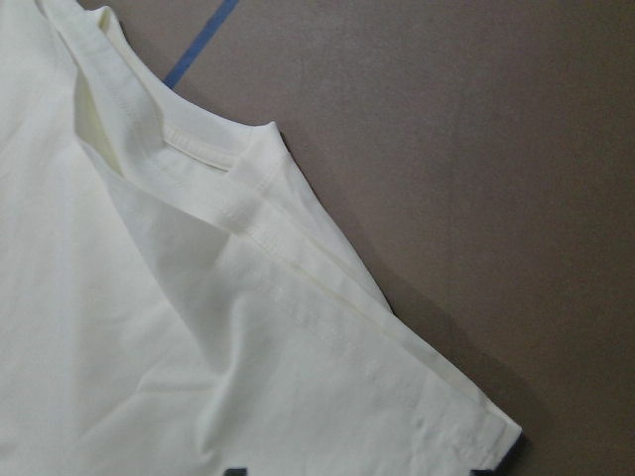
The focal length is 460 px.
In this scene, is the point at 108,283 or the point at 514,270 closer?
the point at 514,270

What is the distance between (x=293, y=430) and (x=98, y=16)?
1.000 ft

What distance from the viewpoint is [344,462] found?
210 mm

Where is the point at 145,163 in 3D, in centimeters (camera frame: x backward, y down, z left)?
(-27.1, -4.3, 10.2)

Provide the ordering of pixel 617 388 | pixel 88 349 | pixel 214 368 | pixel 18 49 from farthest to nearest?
pixel 18 49
pixel 88 349
pixel 214 368
pixel 617 388

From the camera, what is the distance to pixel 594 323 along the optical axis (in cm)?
18.6

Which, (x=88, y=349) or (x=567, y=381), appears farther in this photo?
(x=88, y=349)

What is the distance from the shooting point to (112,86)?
0.928ft

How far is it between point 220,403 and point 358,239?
4.30 inches

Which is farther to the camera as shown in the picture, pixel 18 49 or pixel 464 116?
pixel 18 49

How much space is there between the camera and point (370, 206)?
229mm

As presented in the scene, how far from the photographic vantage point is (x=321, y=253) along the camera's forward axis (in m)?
0.228

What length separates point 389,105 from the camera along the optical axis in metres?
0.234

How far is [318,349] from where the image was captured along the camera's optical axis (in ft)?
0.728

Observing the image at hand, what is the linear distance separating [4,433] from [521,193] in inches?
13.03

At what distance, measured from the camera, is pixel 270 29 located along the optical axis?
0.269 m

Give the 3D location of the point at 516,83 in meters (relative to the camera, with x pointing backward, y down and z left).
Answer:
(-0.213, -0.071, -0.092)

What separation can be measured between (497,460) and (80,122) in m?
0.287

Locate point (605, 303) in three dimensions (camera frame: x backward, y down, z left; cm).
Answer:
(-18.6, 2.7, -11.6)

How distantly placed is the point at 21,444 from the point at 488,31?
353mm

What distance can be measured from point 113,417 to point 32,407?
7.2 cm

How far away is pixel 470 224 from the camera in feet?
0.689

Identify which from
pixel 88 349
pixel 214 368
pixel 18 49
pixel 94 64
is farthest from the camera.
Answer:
pixel 18 49
